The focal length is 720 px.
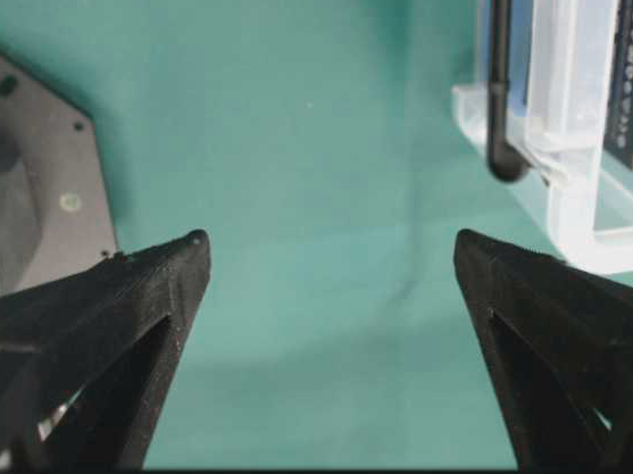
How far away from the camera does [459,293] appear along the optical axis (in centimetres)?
49.6

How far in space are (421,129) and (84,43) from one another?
7.80 inches

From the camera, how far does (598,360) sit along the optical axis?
92 mm

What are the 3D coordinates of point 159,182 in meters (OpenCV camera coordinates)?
(-0.093, -0.032, 0.429)

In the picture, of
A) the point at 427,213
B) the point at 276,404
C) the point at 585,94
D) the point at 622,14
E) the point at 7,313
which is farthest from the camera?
the point at 276,404

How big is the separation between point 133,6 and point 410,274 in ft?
0.789

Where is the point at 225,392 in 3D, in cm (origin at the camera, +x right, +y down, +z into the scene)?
(-6.4, 10.9, 50.8)

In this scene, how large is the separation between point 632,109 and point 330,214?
0.621 ft

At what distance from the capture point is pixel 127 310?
0.121 metres

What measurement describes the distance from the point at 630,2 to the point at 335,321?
0.269m

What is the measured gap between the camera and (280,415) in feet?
1.722

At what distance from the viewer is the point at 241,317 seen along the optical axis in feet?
1.579

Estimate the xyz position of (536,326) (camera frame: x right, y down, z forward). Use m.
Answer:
(0.034, 0.014, 0.112)

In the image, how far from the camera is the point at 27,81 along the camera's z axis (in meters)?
0.386

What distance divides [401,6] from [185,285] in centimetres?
29.6

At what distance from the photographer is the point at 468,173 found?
0.455m

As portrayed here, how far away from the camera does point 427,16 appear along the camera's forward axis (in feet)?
1.333

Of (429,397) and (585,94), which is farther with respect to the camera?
(429,397)

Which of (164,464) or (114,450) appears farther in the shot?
(164,464)

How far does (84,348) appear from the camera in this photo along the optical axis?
106 millimetres

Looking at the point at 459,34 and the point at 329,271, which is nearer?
the point at 459,34

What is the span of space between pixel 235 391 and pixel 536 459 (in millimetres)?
406

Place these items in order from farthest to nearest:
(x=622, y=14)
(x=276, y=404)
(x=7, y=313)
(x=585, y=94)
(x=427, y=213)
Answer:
1. (x=276, y=404)
2. (x=427, y=213)
3. (x=622, y=14)
4. (x=585, y=94)
5. (x=7, y=313)
